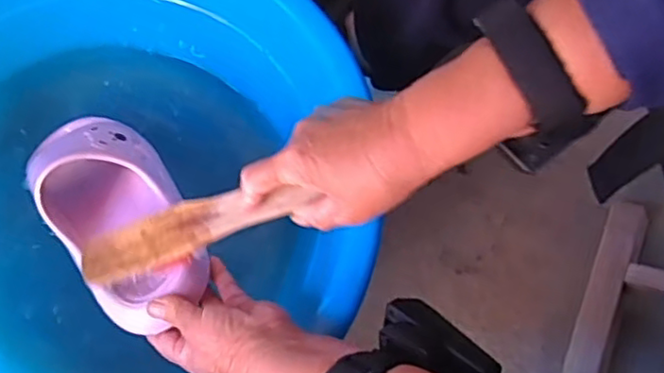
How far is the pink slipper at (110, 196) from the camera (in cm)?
53.2
